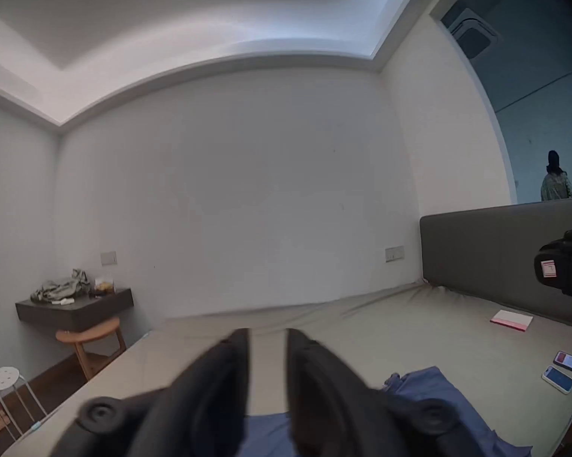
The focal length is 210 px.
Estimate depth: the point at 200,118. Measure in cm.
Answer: It's roughly 138.1 centimeters from the lens.
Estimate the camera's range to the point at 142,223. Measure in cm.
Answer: 131.3 centimeters, roughly.
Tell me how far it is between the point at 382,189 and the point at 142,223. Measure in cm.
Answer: About 177.3 centimeters apart.
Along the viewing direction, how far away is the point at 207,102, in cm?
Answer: Somewhere near 139.0 centimeters.
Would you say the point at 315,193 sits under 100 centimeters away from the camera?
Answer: No
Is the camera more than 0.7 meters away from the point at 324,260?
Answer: Yes
